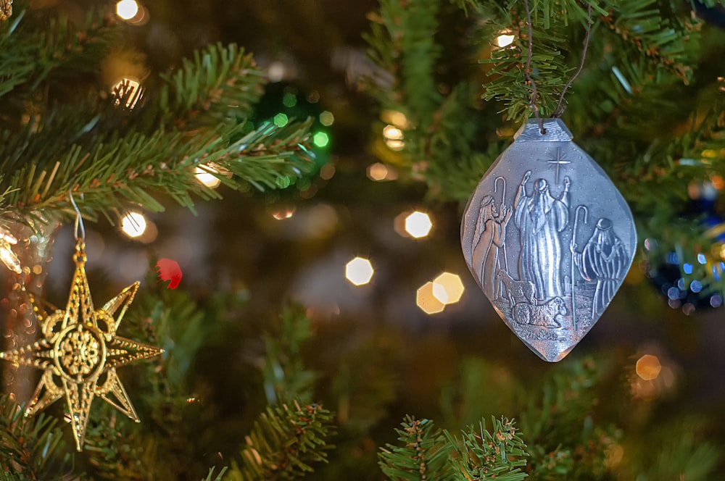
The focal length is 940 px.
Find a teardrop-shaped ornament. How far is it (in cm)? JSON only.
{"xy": [548, 238], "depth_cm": 31.1}
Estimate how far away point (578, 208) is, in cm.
31.1
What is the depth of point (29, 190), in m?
0.327
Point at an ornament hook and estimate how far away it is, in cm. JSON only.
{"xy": [77, 218], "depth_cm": 34.2}
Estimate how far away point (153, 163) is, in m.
0.332
